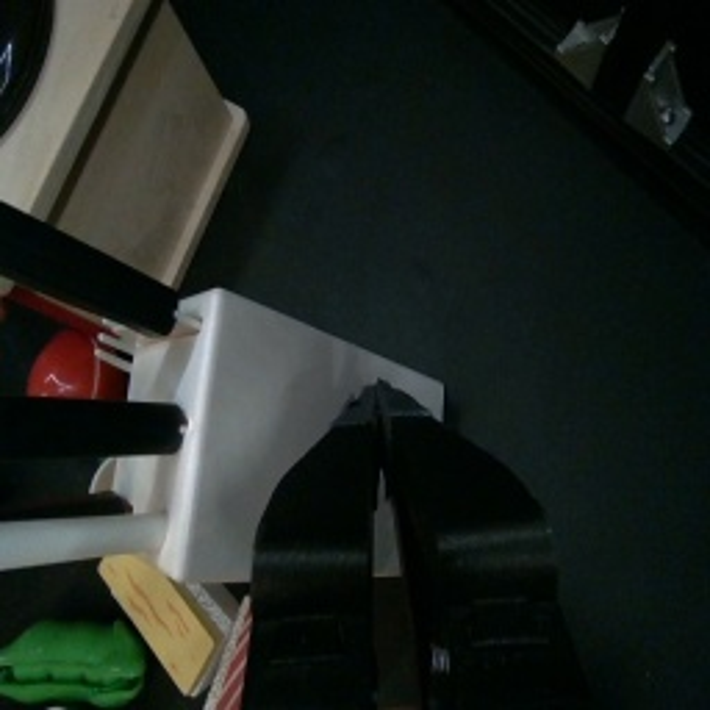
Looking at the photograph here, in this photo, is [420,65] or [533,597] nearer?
[533,597]

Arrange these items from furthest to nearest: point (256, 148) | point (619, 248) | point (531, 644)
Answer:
point (256, 148)
point (619, 248)
point (531, 644)

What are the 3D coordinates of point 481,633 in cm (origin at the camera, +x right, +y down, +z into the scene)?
(2.0, 3.4, 6.9)

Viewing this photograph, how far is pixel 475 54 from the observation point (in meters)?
0.280

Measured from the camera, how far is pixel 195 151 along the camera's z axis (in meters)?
0.262

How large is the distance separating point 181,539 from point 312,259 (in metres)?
0.189

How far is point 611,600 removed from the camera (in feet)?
0.686

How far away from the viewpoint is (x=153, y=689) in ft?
0.771

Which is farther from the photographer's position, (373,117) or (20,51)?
(373,117)

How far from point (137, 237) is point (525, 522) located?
0.781 ft

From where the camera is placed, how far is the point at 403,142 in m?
0.276

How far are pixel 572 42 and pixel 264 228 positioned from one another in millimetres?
205

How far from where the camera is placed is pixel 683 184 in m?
0.240

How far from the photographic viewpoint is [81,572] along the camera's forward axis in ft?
0.853

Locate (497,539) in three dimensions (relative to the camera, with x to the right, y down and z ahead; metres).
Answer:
(0.023, 0.023, 0.072)

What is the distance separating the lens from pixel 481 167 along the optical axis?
0.264m

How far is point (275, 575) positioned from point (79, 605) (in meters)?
0.254

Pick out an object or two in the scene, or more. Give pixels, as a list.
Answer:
- white holder (278, 417)
